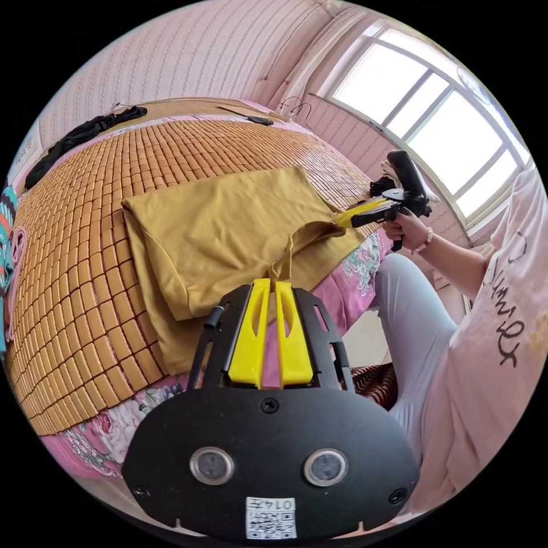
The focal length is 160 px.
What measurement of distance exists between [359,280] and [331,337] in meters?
0.33

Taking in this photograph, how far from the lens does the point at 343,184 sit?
57.7 cm

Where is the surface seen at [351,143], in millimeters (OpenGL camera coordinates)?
(767, 1401, -1185)

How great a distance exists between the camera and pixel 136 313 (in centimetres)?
15.4

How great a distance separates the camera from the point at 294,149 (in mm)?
580

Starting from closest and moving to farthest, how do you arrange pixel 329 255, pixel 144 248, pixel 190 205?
pixel 144 248, pixel 190 205, pixel 329 255

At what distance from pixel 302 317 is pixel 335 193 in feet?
1.80

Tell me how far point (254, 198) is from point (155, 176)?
0.24m

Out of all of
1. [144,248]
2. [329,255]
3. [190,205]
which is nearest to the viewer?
[144,248]

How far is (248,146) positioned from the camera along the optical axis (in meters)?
0.44

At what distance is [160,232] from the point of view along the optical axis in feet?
0.68

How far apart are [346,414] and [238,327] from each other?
64 mm

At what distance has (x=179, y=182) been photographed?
0.27 m

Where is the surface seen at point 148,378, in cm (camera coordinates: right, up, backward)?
(-14.6, -11.2, -12.8)

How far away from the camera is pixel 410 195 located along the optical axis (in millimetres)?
210

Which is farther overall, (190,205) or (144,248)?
(190,205)

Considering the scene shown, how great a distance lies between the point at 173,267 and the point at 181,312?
0.206 ft

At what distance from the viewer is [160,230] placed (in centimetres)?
20.8

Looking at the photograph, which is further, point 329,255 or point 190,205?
point 329,255

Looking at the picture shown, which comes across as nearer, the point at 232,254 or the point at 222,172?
the point at 232,254

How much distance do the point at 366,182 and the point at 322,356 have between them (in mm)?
1091

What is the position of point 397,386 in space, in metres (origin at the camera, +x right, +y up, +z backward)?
(0.284, -0.250, -0.265)

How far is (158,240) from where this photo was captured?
0.20 m
